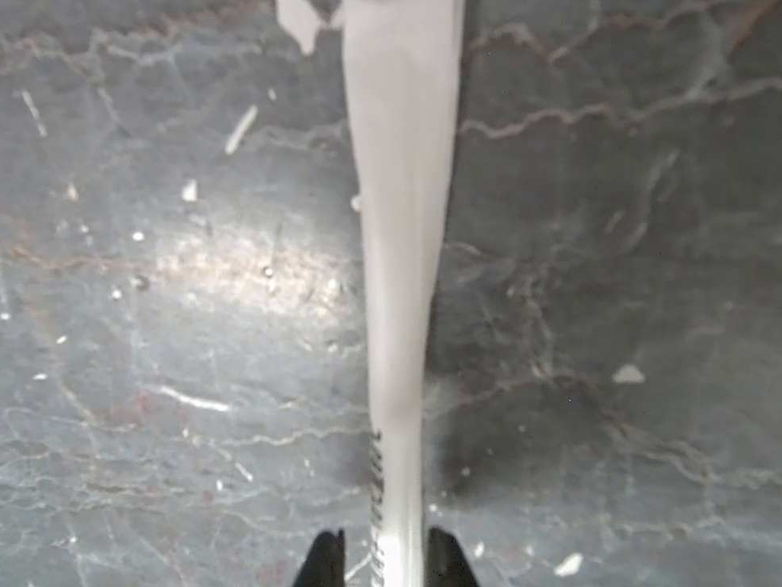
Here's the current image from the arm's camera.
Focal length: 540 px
Query: Q: how far are the fingertips from the laid straw @ (404, 184), in inches?
Result: about 2.5 inches
